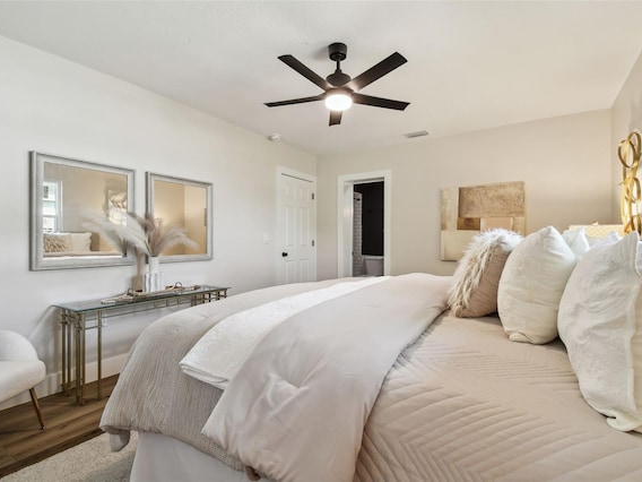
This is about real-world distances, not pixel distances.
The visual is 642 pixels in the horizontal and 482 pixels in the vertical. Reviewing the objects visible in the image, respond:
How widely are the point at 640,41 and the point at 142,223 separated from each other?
3.95 m

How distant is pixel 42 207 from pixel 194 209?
120cm

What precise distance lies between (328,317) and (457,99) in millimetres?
2703

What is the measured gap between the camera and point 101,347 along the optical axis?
251 cm

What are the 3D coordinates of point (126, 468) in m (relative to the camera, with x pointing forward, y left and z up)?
(1.64, 0.96, -1.13)

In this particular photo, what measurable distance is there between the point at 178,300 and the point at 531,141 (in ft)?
13.4

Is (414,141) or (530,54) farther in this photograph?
(414,141)

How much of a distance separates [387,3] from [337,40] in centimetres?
42

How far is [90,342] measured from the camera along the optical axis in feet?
8.60

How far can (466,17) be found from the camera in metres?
1.90

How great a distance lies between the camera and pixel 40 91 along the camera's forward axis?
2.40 m

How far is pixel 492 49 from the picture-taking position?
86.5 inches

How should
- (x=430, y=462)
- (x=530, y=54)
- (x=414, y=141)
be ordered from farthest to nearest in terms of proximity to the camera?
(x=414, y=141)
(x=530, y=54)
(x=430, y=462)

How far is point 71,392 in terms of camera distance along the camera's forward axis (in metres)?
2.43

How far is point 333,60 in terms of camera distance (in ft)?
7.48

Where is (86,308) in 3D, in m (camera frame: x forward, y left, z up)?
(2.30, 1.62, -0.46)

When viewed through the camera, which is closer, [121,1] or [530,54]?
[121,1]

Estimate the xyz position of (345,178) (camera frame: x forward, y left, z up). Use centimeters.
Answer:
(476, -37, 93)

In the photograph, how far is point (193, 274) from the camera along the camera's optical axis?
3.36m

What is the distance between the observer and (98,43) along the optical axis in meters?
2.30

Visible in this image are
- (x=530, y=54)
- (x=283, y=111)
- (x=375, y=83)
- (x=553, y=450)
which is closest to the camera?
(x=553, y=450)

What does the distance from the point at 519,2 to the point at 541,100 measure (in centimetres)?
150
